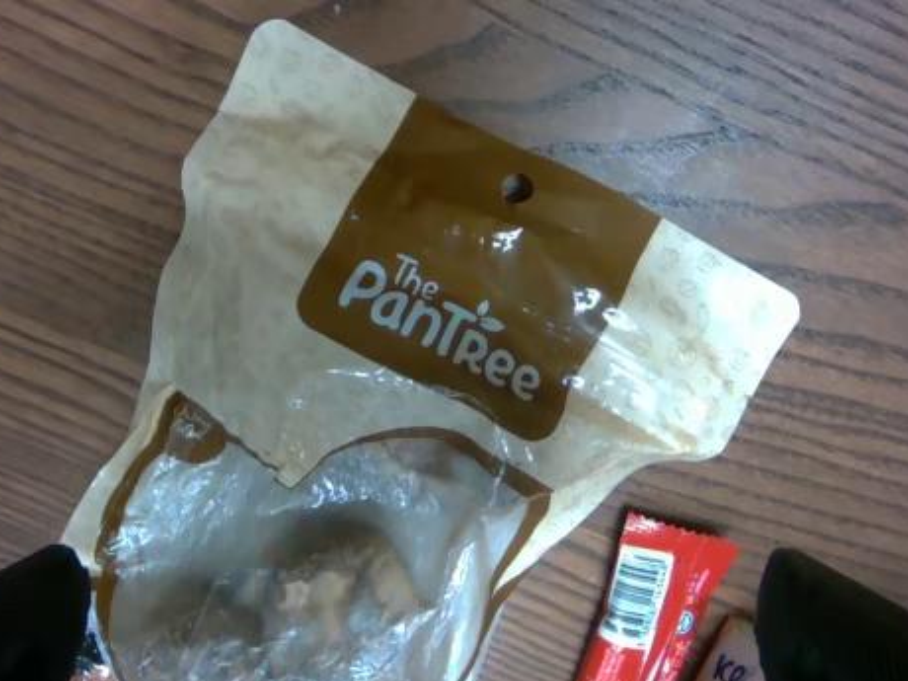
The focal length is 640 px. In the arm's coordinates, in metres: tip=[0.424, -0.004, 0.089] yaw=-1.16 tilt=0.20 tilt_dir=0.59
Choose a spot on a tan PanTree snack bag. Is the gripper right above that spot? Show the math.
Tan PanTree snack bag: pixel (454, 338)
Spot straight below the gripper: (420, 424)
Gap right in the image ~ 0.009 m
Gap up in the image ~ 0.022 m
Image right, in the arm's axes = (cos(yaw), sin(yaw)) = (cos(-1.16), sin(-1.16)) = (0.399, -0.917)
Image up, in the arm's axes = (-sin(yaw), cos(yaw)) = (0.917, 0.399)
Move = gap right * image right + gap up * image up = 0.009 * (0.399, -0.917) + 0.022 * (0.917, 0.399) = (0.024, 0.001) m
New position = tip + move = (0.424, -0.004) + (0.024, 0.001) = (0.448, -0.003) m
Distance to move = sqrt(0.024**2 + 0.001**2) = 0.024 m
Lined up (within 0.02 m)? 0.024 >= 0.02, so no
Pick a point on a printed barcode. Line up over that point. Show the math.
Printed barcode: pixel (642, 573)
Spot straight below the gripper: (420, 424)
Gap right in the image ~ 0.066 m
Gap up in the image ~ -0.053 m
Image right, in the arm's axes = (cos(yaw), sin(yaw)) = (cos(-1.16), sin(-1.16)) = (0.399, -0.917)
Image up, in the arm's axes = (-sin(yaw), cos(yaw)) = (0.917, 0.399)
Move = gap right * image right + gap up * image up = 0.066 * (0.399, -0.917) + (-0.053) * (0.917, 0.399) = (-0.022, -0.082) m
New position = tip + move = (0.424, -0.004) + (-0.022, -0.082) = (0.402, -0.086) m
Distance to move = sqrt((-0.022)**2 + (-0.082)**2) = 0.085 m
Lined up before the move (within 0.02 m)? 0.085 >= 0.02, so no
